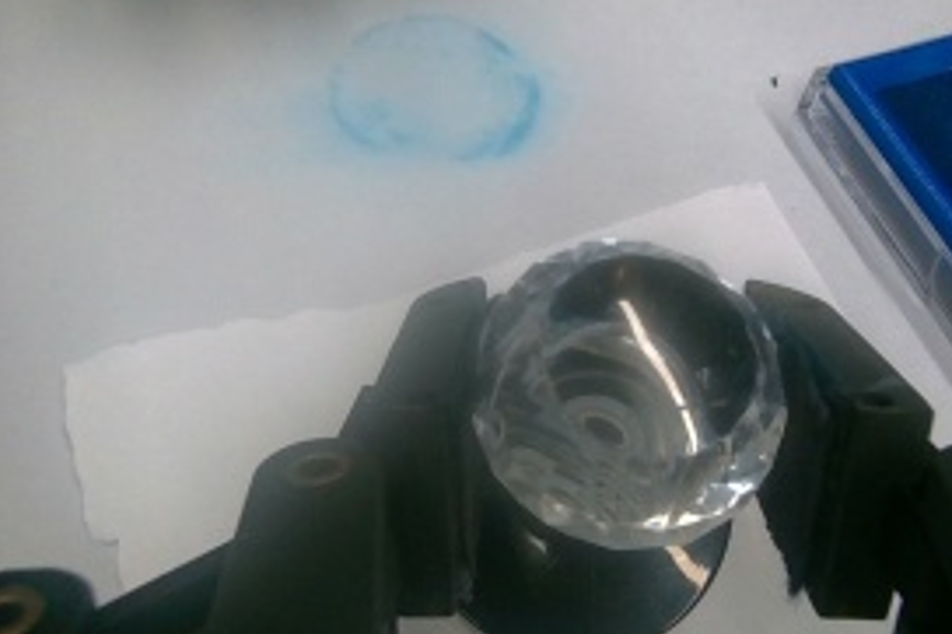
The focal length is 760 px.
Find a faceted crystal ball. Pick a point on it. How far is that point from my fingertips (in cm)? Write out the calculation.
Where the fingertips would meet: pixel (611, 384), depth ≈ 11.2 cm
Faceted crystal ball: pixel (628, 418), depth ≈ 8.5 cm
Forward = object depth - fingertip depth = 8.5 - 11.2 = -2.7 cm
Right of the fingertips ≈ 0.0 cm
Down from the fingertips ≈ 0.2 cm
Total distance = √(forward² + right² + down²) = √((-2.7)² + 0.0² + 0.2²) = 2.7 cm
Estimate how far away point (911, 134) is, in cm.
16.4
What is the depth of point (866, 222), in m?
0.17
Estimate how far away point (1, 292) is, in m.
0.14
